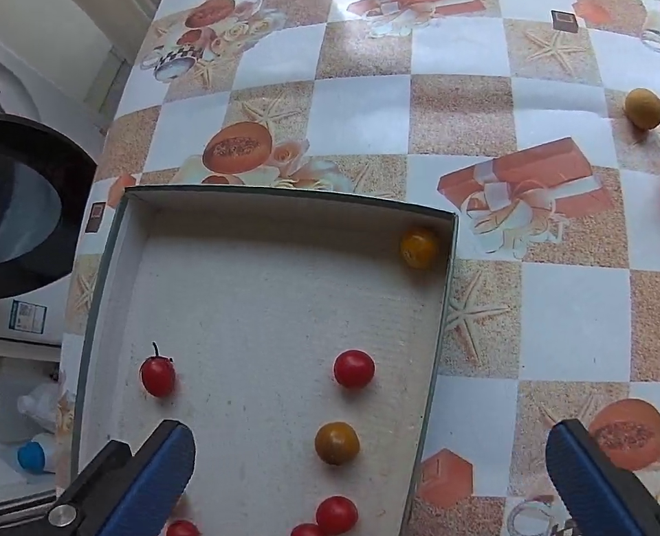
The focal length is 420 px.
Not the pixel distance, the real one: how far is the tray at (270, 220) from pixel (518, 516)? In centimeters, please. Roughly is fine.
The distance is about 22 cm.

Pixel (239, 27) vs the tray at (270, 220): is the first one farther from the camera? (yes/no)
Yes.

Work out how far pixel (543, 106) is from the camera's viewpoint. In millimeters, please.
Maybe 231 mm.

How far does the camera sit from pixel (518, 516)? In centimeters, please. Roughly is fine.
Roughly 18 cm from the viewpoint.

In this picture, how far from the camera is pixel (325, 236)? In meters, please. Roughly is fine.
Around 0.24 m.

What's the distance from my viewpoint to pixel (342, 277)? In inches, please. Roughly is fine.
Depth: 9 in.

